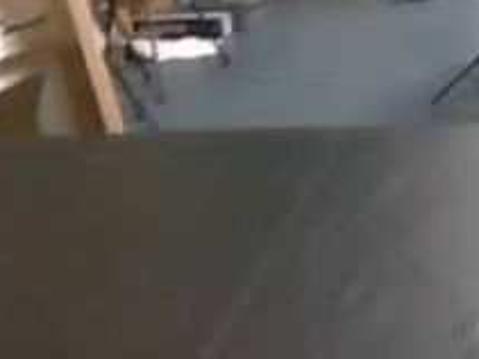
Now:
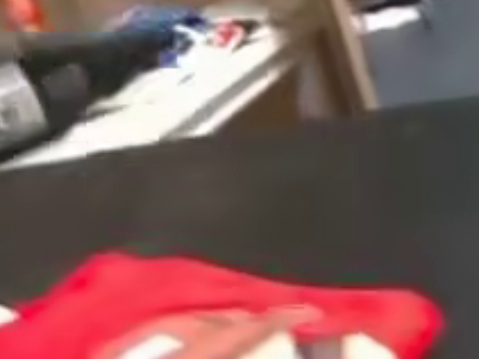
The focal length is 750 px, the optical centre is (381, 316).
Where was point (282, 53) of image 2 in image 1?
[14, 60]
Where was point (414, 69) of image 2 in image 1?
[203, 100]
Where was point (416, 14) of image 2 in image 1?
[214, 48]
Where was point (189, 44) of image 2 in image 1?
out of view
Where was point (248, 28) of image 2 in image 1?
out of view
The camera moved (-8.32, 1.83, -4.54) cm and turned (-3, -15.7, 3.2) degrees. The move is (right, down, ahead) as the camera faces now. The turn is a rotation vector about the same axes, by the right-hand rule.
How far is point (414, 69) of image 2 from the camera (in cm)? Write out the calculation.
Match in image 1: (203, 100)
Lens distortion: small
With the camera's turn undone = (203, 100) rotated by (3, 15.7, -3.2) degrees = (398, 68)
Disparity in x = 398 - 414 = -16 px
Pixels from centre = 398 - 381 = 17 px
Depth = (focal length * move right - pixels from centre * move ahead) / disparity = (750 * (-8.32) - 17 * (-4.54)) / (-16) = (-6240 - (-77.18)) / (-16) = -6162.82 / (-16) = 385.2 cm
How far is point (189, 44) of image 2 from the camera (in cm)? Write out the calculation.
Match in image 1: out of view, so can't triangulate
Estimated depth ~ 106.0 cm
